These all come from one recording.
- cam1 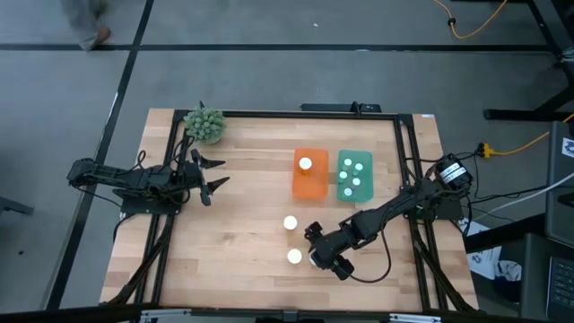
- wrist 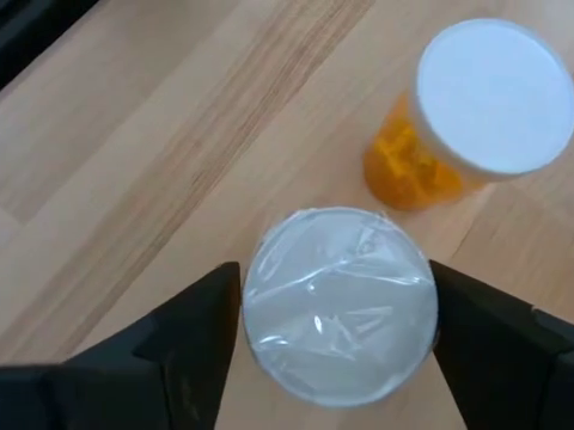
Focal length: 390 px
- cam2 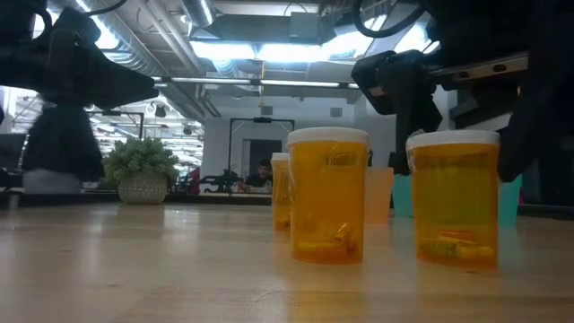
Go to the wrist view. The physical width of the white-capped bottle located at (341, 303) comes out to 4.6 centimeters.
